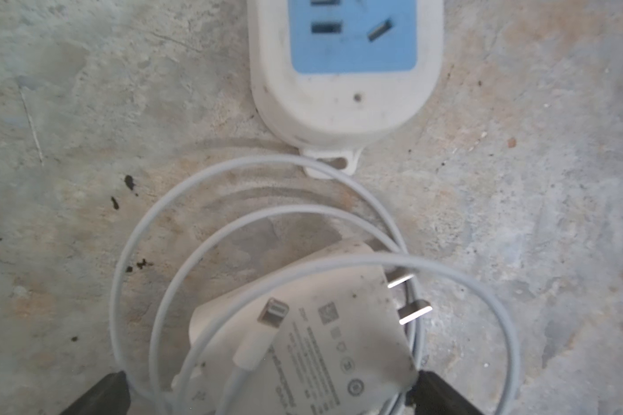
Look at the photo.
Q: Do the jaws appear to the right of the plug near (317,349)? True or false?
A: false
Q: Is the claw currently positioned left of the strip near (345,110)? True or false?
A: true
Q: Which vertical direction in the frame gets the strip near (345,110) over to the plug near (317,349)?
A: down
